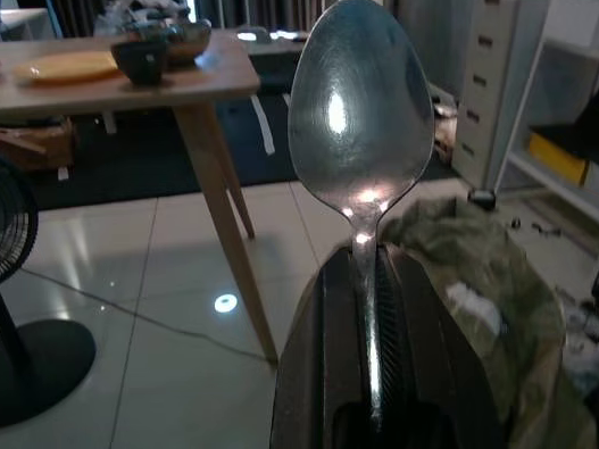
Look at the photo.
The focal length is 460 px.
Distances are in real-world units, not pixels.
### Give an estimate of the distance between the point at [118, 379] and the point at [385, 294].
approx. 50.0 in

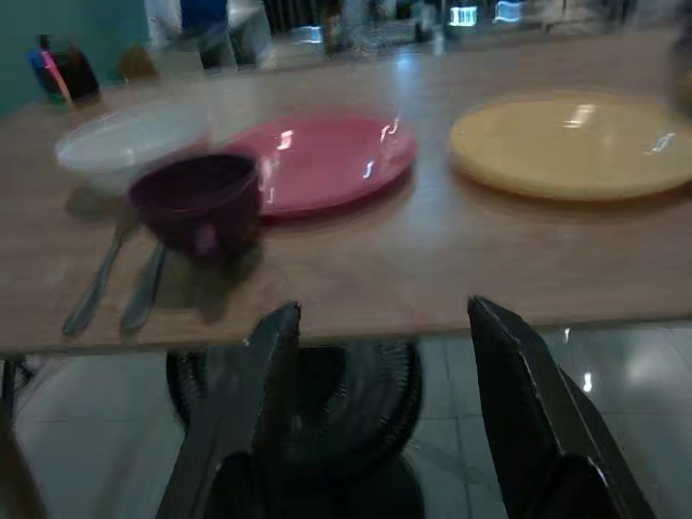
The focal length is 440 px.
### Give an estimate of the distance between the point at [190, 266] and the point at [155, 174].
approx. 2.9 in

